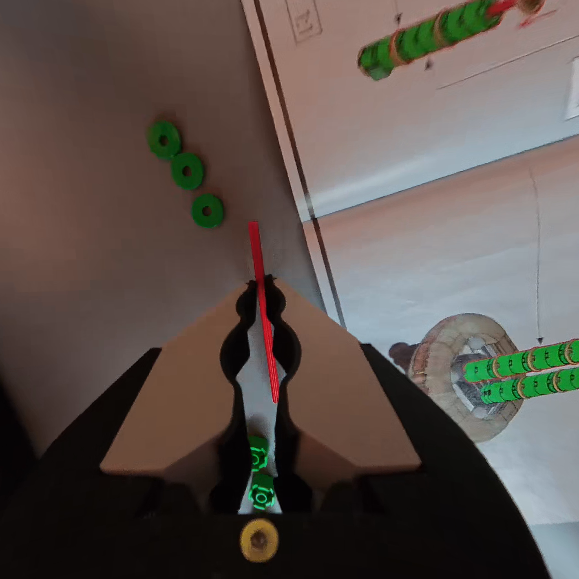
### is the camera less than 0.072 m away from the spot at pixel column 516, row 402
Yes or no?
No.

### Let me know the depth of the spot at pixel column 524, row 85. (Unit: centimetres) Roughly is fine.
Somewhere near 13 cm.

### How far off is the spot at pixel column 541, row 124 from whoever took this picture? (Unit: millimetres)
About 136 mm from the camera.

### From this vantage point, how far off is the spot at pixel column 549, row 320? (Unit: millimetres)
Estimated at 161 mm.

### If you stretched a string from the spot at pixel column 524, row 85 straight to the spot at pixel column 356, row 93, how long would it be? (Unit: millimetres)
Best guess: 59 mm.

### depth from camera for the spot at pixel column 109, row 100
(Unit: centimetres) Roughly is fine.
Roughly 15 cm from the viewpoint.

